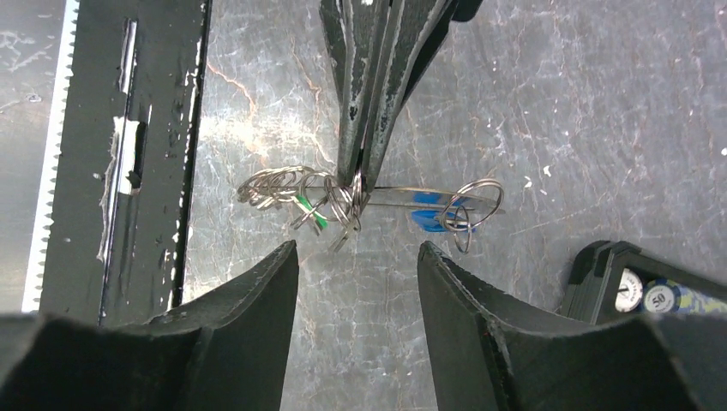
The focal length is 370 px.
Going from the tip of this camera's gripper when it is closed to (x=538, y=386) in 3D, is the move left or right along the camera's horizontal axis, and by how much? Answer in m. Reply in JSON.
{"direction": "right", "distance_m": 0.028}

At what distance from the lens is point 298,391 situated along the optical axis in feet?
1.125

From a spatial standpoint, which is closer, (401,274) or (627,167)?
(401,274)

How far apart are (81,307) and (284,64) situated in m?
0.293

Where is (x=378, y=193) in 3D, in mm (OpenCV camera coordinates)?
(16, -13, 363)

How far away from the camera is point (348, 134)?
0.109 meters

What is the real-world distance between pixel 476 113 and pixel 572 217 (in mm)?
145

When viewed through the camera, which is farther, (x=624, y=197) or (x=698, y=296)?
(x=624, y=197)

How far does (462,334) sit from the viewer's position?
83mm

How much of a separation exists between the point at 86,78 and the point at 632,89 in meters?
0.551

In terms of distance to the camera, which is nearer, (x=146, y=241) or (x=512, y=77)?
(x=146, y=241)

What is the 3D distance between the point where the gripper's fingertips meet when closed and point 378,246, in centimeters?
21.1

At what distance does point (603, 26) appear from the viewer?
1.302 feet

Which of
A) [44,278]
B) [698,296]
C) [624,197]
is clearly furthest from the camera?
[624,197]

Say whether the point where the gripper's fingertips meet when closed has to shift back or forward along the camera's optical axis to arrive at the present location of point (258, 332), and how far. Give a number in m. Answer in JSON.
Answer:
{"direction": "back", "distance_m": 0.060}

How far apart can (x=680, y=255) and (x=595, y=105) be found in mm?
180

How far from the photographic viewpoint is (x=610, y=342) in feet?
0.129

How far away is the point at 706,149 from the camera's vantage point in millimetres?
395

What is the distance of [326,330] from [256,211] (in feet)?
0.431

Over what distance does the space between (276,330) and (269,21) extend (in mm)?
348

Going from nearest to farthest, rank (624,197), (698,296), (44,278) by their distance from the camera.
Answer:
(698,296), (44,278), (624,197)

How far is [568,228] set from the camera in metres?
0.376

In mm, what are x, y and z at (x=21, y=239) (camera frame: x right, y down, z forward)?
(-307, 29, 331)

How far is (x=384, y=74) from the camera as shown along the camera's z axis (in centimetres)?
10.2

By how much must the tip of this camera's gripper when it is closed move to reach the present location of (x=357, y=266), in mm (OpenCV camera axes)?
(-2, 41, 206)

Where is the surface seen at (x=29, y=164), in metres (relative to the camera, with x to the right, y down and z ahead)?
(-0.304, -0.038, 0.336)

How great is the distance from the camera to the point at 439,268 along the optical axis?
112 millimetres
